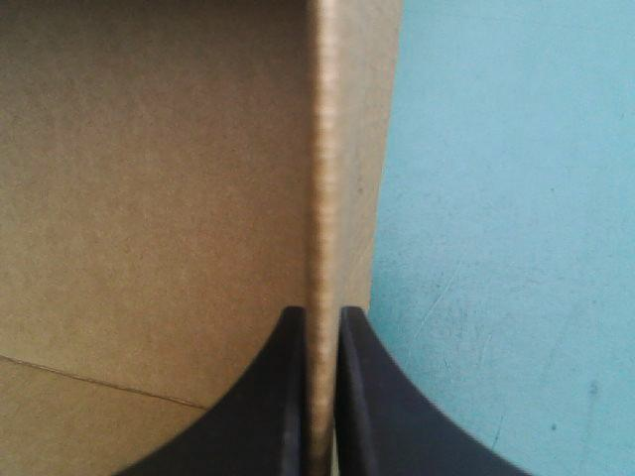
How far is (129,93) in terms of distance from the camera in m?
0.172

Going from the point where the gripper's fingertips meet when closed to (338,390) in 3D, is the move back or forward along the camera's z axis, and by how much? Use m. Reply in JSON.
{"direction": "back", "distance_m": 0.026}

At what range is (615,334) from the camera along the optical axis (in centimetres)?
33.9

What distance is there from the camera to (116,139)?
177mm

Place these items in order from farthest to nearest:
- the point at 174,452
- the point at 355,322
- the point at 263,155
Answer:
the point at 263,155 → the point at 355,322 → the point at 174,452

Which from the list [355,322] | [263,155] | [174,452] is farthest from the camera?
[263,155]

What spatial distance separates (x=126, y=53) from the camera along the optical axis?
6.66 inches

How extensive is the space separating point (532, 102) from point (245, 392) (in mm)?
402

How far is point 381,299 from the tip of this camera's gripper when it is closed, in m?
0.257

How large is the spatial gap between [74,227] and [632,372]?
1.144 feet

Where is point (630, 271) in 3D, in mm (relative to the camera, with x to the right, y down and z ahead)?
(224, 40, 352)

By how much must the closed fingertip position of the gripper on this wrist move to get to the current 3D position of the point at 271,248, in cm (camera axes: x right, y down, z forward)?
(-1.8, -2.0, 5.5)

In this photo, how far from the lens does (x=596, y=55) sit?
0.417 meters

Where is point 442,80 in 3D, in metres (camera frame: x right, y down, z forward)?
(0.111, -0.118, 0.433)

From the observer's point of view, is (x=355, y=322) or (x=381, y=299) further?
(x=381, y=299)

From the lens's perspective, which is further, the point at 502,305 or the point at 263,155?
the point at 502,305

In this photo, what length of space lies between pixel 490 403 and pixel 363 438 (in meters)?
0.307

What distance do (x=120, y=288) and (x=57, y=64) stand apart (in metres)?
0.084

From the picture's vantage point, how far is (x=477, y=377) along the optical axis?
0.344 meters

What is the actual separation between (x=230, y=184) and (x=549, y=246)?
0.283 metres

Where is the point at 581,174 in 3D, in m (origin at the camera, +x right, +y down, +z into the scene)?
(0.206, -0.032, 0.383)

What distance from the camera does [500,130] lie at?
0.408 meters

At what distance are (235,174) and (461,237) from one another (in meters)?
0.253

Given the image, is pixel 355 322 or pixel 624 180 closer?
pixel 355 322

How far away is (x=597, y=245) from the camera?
362mm

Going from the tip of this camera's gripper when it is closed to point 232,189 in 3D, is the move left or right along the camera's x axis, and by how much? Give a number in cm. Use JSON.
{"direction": "left", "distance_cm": 3.1}

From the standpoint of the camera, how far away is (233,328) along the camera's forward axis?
185 millimetres
